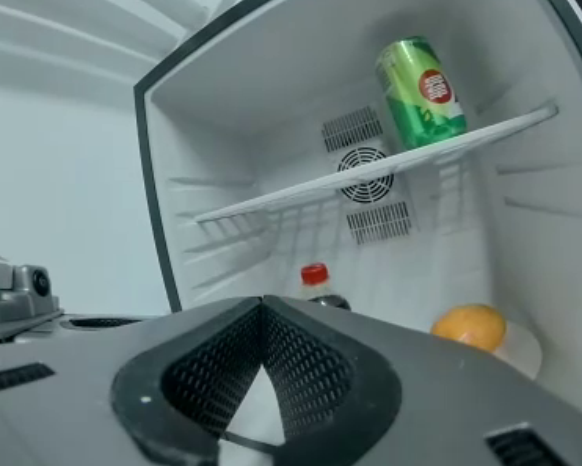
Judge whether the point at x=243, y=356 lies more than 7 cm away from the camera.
Yes
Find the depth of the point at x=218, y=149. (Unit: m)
~0.317 m
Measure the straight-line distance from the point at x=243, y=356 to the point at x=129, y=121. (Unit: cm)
~102.2 cm
